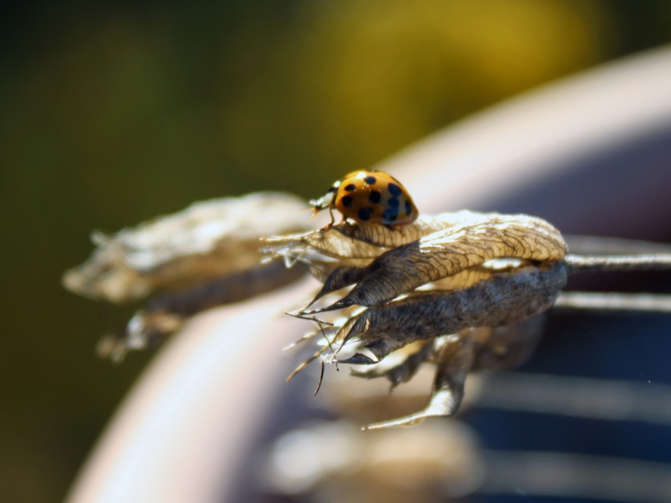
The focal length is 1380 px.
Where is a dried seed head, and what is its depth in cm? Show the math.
Position in the image: (431, 293)
Opposite edges: (299, 312), (566, 276)
Size in pixels = √((566 - 299)² + (312 - 276)²) = 269 px
Real size ≈ 1.7 cm
Distance from the camera = focal length · real size / size in pixels = 1380 · 1.7 / 269 = 8.7 cm
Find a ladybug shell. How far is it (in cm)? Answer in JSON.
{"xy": [374, 199], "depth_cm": 9.3}
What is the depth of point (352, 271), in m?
0.088
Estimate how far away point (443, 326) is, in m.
0.086
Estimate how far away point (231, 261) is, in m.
0.103
